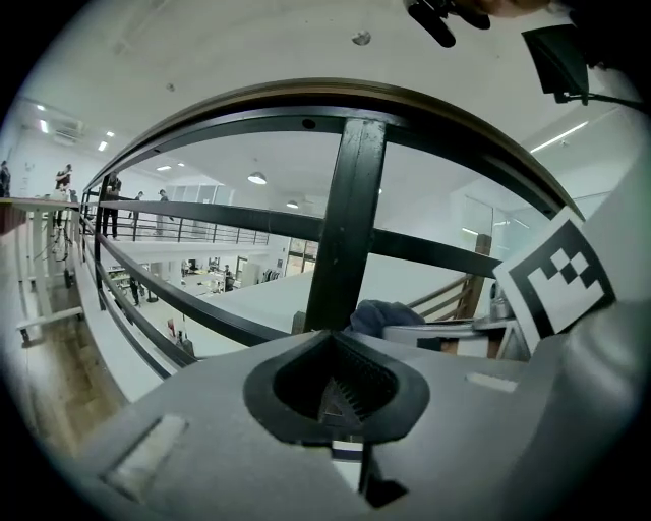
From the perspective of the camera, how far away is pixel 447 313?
1499mm

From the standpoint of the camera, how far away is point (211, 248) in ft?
13.176

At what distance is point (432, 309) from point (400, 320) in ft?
5.991

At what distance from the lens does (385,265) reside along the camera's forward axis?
5.236 feet

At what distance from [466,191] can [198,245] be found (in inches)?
259.03

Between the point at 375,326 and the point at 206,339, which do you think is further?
the point at 206,339

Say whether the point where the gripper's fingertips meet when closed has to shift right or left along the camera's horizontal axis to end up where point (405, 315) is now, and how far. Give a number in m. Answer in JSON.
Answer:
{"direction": "right", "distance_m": 0.076}

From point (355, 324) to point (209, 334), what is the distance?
278.5cm

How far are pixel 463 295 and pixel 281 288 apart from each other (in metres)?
2.154

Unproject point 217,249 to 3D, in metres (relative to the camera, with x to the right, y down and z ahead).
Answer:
(-3.472, -0.265, 4.267)

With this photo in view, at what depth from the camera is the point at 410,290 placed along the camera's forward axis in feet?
5.109

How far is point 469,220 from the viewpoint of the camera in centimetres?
232.5

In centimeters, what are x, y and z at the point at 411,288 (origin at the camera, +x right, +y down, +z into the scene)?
(91.2, 33.0, 155.6)

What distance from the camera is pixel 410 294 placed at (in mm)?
1556

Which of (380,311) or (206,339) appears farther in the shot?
(206,339)

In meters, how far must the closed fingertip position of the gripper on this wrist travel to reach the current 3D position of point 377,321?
0.065

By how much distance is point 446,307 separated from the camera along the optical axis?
1505mm

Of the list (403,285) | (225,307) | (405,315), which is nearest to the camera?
(405,315)

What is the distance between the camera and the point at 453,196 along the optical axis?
2399mm

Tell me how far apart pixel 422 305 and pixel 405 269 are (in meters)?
0.469

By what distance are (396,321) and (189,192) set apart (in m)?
7.745

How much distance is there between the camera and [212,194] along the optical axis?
186.57 inches

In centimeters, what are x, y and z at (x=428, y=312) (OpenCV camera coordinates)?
(113.5, 61.6, 151.2)

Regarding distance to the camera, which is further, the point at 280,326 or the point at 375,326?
the point at 280,326

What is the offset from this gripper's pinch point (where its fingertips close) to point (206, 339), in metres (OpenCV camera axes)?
(-1.912, 1.229, 1.804)

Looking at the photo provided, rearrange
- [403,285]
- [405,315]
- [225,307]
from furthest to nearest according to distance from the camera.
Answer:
[225,307], [403,285], [405,315]
